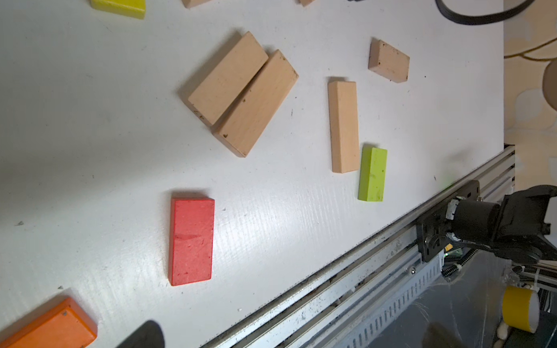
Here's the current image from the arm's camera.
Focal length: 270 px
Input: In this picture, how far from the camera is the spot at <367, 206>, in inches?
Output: 12.7 inches
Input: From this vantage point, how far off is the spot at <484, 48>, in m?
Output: 0.464 meters
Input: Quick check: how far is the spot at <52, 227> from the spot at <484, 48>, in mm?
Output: 633 millimeters
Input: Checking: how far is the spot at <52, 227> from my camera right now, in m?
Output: 0.170 meters
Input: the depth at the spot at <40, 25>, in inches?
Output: 6.4 inches
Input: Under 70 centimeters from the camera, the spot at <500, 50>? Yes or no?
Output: Yes
